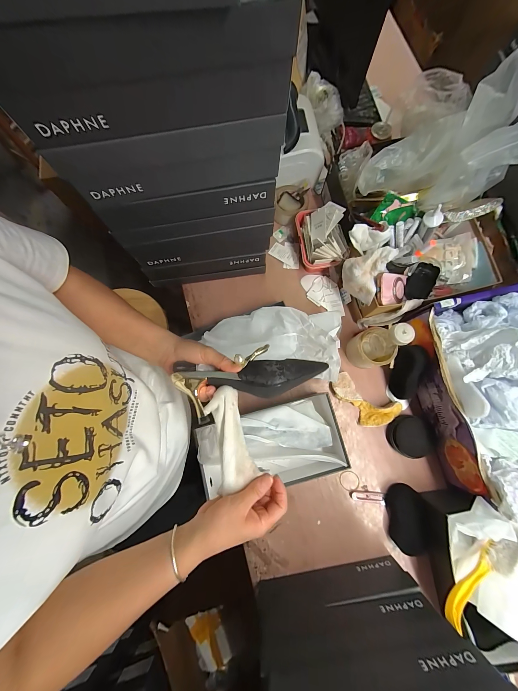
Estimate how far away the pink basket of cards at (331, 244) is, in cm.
62.8
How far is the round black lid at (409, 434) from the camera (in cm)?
57.8
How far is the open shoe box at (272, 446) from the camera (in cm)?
53.6
